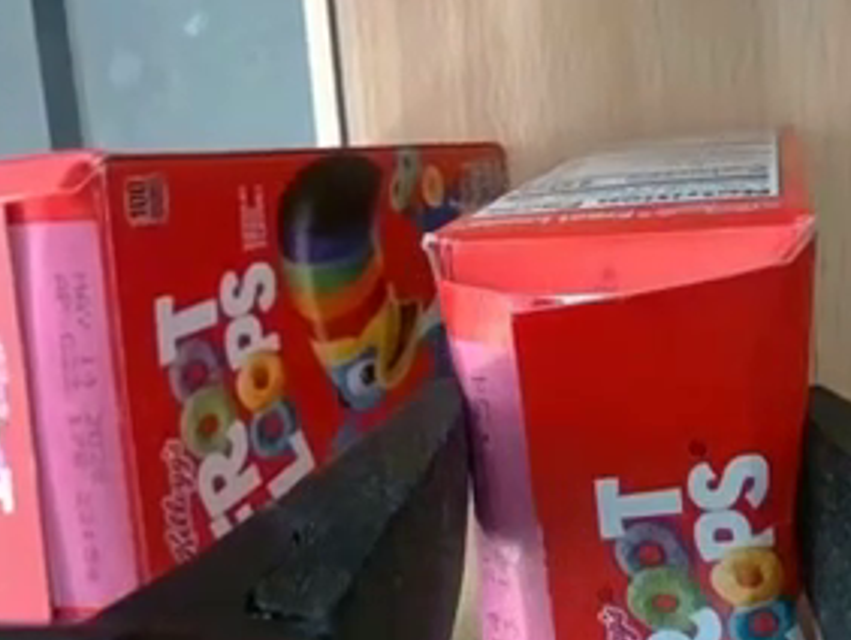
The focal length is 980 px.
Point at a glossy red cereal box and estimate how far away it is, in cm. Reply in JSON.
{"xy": [638, 460], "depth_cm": 9.3}
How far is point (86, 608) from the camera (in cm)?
13.7
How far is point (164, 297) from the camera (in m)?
0.140
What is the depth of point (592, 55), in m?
0.225
